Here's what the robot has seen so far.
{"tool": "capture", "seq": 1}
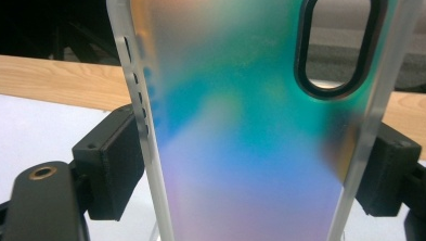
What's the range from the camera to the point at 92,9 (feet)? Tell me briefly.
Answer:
It's 4.3 feet away.
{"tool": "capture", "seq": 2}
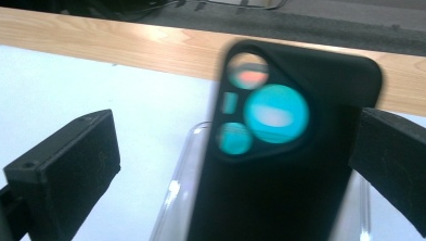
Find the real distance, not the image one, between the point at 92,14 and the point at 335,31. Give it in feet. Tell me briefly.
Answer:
Best guess: 4.6 feet.
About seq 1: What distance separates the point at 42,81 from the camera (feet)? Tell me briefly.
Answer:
1.3 feet.
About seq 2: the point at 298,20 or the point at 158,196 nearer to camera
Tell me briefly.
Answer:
It looks like the point at 158,196 is nearer.
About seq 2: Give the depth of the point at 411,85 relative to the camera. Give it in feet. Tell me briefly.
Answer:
Somewhere near 0.8 feet.
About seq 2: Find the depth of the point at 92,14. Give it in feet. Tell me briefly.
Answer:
4.5 feet or so.
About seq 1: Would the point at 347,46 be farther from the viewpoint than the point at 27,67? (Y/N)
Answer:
Y
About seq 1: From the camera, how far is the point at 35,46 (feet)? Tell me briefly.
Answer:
Roughly 4.2 feet from the viewpoint.
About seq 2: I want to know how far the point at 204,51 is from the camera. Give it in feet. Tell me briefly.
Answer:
Close to 1.0 feet.
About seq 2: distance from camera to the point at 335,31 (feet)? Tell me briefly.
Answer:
4.2 feet.
